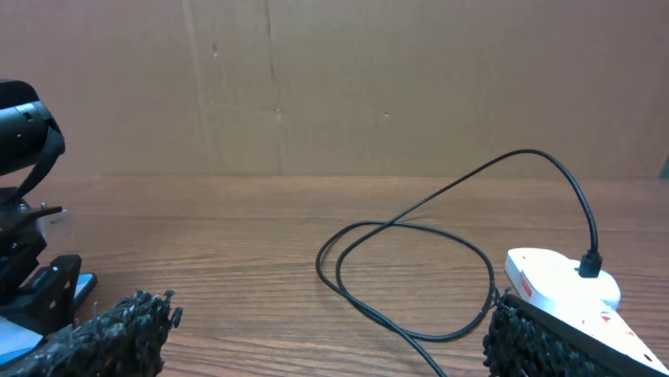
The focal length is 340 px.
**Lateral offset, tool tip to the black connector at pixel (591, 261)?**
Just about 9.0 in right.

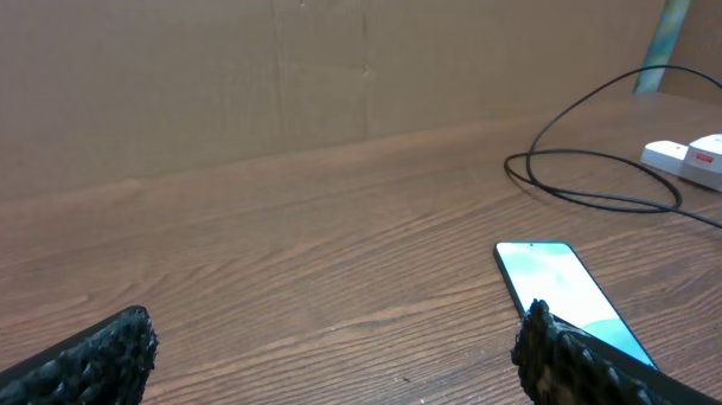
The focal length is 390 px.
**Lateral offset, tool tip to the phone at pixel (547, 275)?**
Just about 7.3 in right.

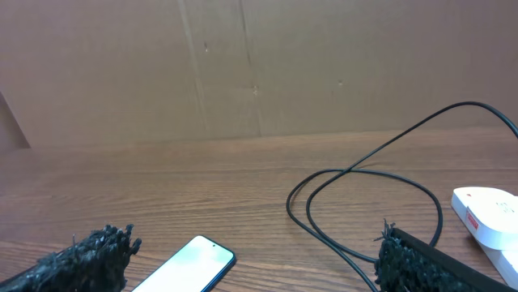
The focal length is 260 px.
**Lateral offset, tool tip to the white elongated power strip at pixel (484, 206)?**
Just about 9.9 in right.

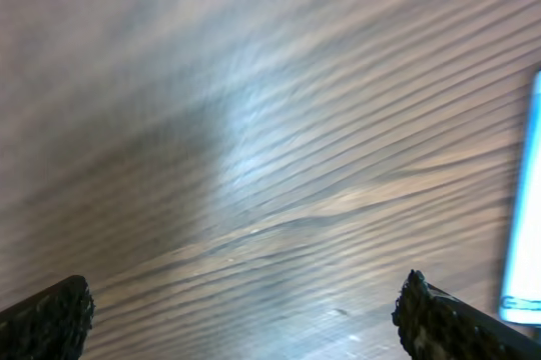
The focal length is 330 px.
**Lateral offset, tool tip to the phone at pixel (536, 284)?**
Just about 6.8 in right.

